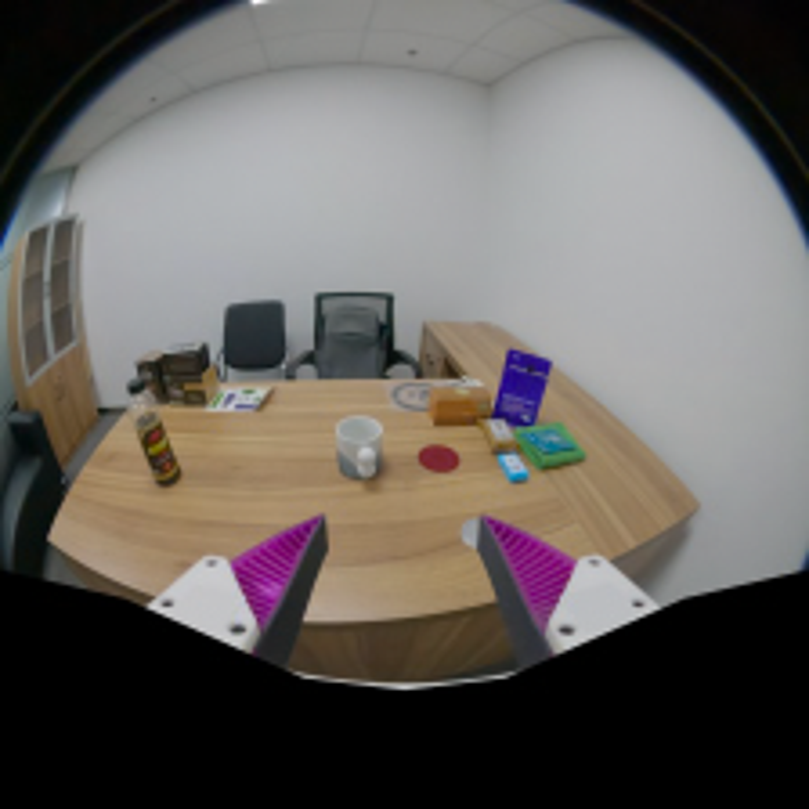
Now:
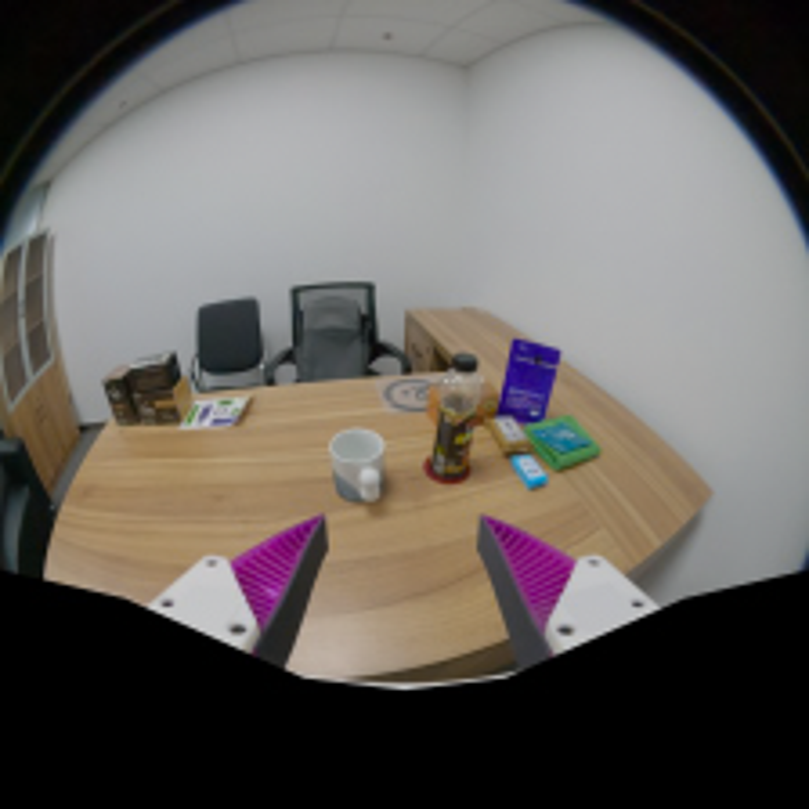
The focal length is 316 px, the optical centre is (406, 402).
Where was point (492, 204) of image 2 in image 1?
[509, 223]
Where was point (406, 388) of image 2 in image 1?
[412, 389]
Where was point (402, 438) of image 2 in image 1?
[403, 431]
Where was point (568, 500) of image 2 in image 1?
[547, 495]
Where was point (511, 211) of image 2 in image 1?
[525, 230]
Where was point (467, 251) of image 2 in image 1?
[484, 267]
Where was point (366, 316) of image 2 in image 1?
[384, 324]
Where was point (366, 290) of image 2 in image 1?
[386, 301]
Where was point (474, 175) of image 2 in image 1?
[494, 194]
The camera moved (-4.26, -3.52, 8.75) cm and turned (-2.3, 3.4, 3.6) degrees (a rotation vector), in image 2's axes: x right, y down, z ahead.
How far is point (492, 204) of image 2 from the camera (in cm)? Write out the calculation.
Match in image 1: (509, 223)
Lens distortion: too large to triangulate
Depth by eye ~ 142.5 cm
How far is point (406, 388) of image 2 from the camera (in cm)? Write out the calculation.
Match in image 1: (412, 389)
Lens distortion: small
With the camera's turn undone = (412, 389) rotated by (2.3, -3.4, -3.6) degrees = (392, 376)
Shift in x = 392 - 406 = -14 px
Pixels from centre = 392 - 406 = -14 px
Depth = (focal length * move right - pixels from centre * move ahead) / shift = (316 * (-4.26) - (-14) * 8.75) / (-14) = (-1346.16 - (-122.5)) / (-14) = -1223.66 / (-14) = 87.4 cm
